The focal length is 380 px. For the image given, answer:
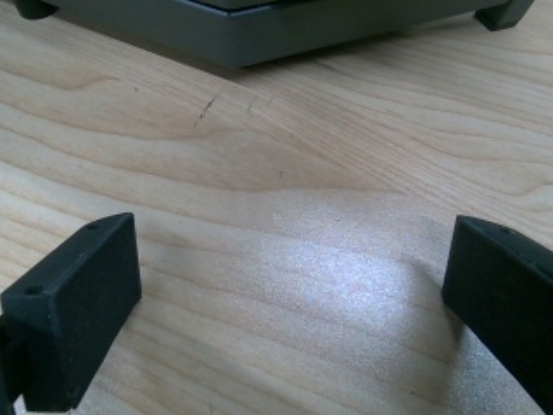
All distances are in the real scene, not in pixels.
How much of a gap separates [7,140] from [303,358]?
5.65 inches

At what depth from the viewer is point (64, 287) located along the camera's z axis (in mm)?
62

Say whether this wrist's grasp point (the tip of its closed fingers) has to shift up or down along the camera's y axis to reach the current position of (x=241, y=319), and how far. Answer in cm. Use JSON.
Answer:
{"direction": "down", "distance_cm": 2.9}

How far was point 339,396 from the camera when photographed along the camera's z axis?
0.358 feet

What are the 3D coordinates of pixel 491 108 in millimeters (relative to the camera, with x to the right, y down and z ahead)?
(94, -43, 168)

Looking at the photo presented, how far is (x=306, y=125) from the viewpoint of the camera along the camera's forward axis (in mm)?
158

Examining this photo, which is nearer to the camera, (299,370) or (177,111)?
(299,370)

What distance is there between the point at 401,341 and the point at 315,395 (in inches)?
1.24

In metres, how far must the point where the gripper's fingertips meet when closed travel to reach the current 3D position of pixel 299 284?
0.023

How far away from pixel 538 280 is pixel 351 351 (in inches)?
2.38

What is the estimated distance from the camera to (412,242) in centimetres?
13.4

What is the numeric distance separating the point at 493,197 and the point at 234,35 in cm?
11.6

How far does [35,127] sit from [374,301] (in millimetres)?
151

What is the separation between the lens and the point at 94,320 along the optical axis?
2.83 inches

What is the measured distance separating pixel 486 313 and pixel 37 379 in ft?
0.295

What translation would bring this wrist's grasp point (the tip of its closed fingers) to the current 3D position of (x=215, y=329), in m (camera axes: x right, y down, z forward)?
(-0.023, 0.031, 0.003)

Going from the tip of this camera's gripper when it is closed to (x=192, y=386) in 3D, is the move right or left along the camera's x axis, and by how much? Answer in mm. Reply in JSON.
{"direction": "left", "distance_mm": 28}

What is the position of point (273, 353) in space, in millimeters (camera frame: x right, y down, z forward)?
(-1, 44, 114)

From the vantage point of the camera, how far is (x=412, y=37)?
0.191 m

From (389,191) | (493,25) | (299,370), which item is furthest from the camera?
(493,25)

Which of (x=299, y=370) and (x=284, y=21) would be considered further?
(x=284, y=21)

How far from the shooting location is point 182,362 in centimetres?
11.1

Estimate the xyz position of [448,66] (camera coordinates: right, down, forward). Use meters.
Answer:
(0.081, -0.067, 0.181)

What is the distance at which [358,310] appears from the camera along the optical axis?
0.122m

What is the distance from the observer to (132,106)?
6.32 inches

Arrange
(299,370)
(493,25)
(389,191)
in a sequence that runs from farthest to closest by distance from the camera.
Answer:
(493,25) > (389,191) > (299,370)

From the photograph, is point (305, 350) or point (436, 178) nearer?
point (305, 350)
